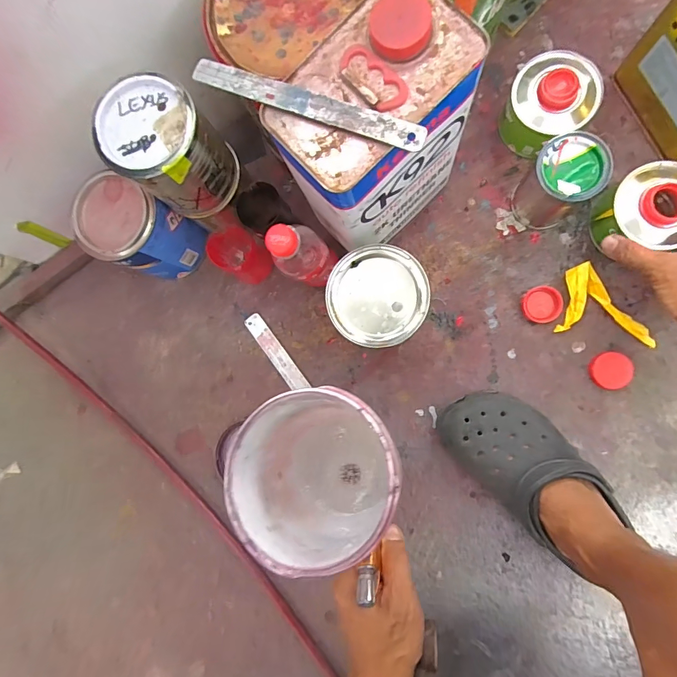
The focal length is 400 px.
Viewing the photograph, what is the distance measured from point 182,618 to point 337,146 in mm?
659

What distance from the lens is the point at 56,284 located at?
612mm

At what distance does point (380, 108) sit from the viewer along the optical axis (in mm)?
313

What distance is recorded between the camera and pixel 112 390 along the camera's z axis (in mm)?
606

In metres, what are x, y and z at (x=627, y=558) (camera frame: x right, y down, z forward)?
(0.232, 0.176, 0.322)

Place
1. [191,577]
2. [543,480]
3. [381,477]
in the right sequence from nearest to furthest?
[381,477], [543,480], [191,577]

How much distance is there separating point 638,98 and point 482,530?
58.1cm

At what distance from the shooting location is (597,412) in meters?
0.509

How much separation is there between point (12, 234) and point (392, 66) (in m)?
0.527

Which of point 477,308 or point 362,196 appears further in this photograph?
point 477,308

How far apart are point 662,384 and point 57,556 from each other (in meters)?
0.878

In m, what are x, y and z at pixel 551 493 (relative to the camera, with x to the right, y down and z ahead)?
(0.229, 0.167, 0.432)

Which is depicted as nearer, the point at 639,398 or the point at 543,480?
the point at 543,480

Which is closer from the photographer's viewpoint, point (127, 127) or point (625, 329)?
point (127, 127)

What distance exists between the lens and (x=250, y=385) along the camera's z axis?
0.575 m

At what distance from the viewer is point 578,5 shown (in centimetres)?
53.6

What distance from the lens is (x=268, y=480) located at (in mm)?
281

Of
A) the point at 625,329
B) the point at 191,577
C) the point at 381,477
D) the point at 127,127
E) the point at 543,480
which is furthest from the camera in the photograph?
the point at 191,577

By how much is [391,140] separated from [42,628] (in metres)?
0.816

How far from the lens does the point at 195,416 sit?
587 millimetres

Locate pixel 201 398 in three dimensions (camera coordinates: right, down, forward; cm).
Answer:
(-19.9, 8.7, 58.6)

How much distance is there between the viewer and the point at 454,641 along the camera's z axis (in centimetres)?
52.3

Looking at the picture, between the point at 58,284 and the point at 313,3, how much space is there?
521 millimetres
